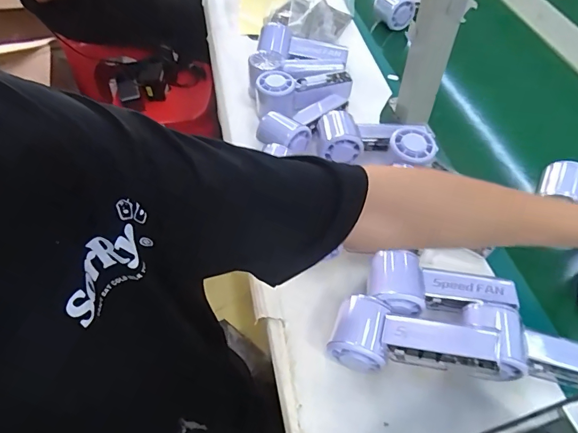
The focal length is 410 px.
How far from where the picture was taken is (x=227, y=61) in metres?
0.76

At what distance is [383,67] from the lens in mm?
723

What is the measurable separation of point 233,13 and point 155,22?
0.49 metres

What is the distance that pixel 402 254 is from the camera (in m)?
0.43

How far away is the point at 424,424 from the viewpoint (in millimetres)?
383

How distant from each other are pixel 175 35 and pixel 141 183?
113.6cm

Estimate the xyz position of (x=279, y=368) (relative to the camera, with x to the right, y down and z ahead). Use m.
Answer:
(-0.009, 0.156, 0.424)

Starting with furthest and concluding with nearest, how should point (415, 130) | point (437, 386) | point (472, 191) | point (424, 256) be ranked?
point (415, 130), point (424, 256), point (437, 386), point (472, 191)

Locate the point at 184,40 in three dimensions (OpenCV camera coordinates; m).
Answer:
(-0.315, -0.530, 1.237)

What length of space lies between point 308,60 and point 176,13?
743mm

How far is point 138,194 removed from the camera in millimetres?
260

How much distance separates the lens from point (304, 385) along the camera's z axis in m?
0.41

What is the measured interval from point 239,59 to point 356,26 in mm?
242

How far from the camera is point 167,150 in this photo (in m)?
0.27

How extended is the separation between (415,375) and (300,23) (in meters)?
0.59

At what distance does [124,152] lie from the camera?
0.818 ft

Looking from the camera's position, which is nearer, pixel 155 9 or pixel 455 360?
pixel 455 360

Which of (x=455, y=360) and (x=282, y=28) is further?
(x=282, y=28)

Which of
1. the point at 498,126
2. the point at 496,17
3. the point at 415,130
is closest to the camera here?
the point at 415,130

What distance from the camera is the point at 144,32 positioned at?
1.24 m

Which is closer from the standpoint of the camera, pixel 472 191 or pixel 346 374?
pixel 472 191

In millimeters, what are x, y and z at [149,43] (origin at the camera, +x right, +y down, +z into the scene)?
(-418, -520, 1239)

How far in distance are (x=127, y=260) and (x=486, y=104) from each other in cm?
94.0
